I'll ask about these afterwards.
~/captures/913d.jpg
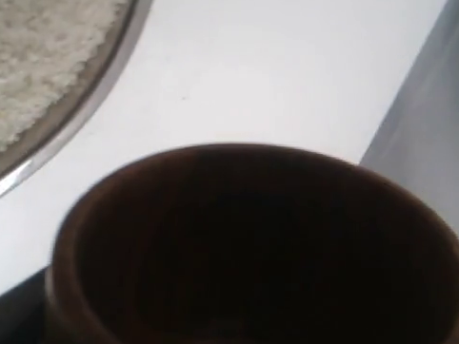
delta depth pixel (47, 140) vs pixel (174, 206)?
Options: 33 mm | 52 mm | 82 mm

82 mm

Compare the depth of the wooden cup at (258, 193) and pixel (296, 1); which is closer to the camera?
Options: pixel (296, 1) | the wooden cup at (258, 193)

the wooden cup at (258, 193)

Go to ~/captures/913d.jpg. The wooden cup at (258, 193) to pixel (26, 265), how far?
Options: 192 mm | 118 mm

192 mm

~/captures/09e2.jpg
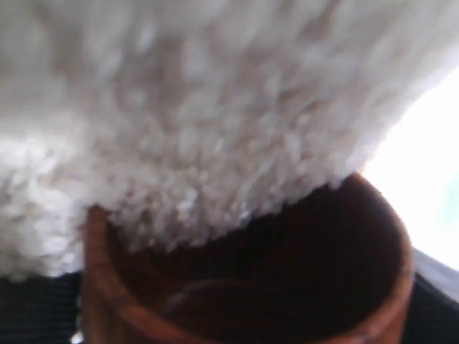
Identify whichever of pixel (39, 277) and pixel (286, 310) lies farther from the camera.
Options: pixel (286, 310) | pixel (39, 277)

pixel (286, 310)

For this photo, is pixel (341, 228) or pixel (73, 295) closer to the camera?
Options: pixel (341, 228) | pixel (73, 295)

pixel (73, 295)

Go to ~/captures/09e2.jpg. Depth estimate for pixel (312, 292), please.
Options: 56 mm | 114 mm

114 mm

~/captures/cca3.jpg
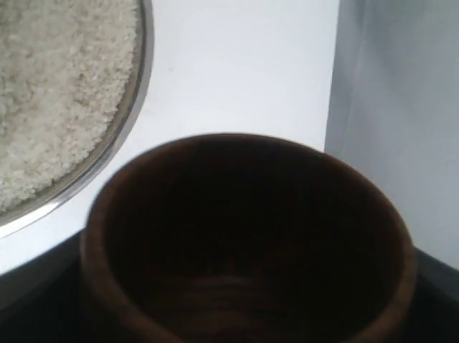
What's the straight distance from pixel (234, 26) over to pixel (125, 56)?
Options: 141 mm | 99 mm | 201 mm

141 mm

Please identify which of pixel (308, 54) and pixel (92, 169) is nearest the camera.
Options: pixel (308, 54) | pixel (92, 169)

pixel (92, 169)

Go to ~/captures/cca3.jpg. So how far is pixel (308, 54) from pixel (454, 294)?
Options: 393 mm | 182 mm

393 mm

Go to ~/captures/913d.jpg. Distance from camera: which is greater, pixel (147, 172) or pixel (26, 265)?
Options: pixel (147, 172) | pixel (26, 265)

pixel (26, 265)

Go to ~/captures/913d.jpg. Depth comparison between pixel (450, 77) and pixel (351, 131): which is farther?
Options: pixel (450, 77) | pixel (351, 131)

pixel (450, 77)

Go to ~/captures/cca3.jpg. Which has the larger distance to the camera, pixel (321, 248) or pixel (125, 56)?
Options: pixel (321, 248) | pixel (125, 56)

pixel (125, 56)

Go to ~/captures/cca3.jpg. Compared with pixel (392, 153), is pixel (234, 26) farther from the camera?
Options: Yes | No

No

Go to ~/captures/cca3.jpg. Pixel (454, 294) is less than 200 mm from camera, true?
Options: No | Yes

Yes

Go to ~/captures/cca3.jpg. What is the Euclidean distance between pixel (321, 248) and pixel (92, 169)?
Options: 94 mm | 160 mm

160 mm

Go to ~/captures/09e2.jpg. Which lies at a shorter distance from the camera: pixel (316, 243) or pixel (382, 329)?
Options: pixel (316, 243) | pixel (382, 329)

pixel (382, 329)

